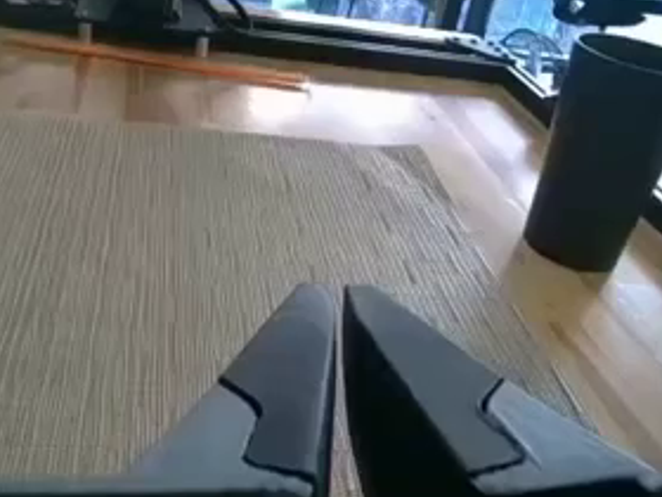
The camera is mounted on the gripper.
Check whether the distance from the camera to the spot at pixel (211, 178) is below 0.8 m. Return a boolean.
True
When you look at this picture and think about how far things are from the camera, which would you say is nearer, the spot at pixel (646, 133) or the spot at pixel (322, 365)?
The spot at pixel (322, 365)
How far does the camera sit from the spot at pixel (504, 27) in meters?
3.397 m
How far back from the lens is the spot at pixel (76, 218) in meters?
0.413 m
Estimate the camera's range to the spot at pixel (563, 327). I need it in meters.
0.423 m
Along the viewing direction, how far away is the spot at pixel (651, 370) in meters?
0.406 m
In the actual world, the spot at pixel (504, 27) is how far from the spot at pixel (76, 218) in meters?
3.263 m
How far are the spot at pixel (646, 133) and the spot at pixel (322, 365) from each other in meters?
0.409 m
